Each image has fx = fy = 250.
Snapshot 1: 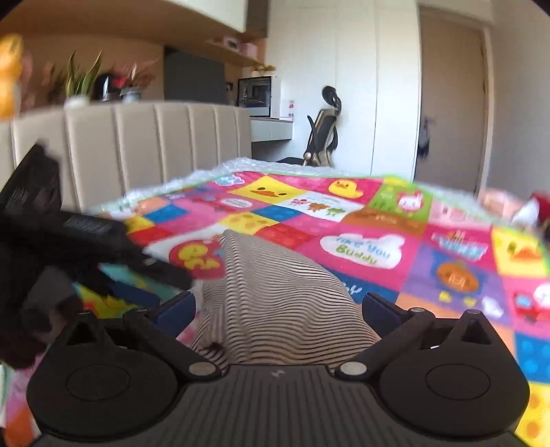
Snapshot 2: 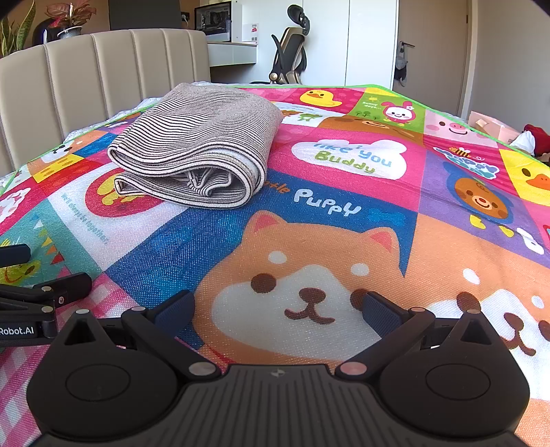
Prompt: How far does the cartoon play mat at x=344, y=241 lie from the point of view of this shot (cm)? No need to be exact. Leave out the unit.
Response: 19

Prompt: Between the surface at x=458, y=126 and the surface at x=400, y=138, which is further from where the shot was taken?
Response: surface at x=458, y=126

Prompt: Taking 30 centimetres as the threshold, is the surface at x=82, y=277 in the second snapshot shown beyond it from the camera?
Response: No

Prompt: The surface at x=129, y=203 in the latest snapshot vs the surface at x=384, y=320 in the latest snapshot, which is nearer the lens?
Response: surface at x=384, y=320 in the latest snapshot

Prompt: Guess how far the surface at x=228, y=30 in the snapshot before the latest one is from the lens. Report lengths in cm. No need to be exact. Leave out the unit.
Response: 121

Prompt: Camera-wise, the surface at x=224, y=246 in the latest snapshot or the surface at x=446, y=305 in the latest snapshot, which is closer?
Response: surface at x=446, y=305 in the latest snapshot

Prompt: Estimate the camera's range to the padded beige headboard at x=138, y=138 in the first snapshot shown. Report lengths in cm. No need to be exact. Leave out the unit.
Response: 77

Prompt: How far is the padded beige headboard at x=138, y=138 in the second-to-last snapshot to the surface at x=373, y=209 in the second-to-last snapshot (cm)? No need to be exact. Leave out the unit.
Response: 81

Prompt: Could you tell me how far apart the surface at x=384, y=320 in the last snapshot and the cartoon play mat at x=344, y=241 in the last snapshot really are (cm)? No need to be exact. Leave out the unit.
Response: 9

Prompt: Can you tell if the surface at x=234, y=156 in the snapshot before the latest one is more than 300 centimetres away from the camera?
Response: No

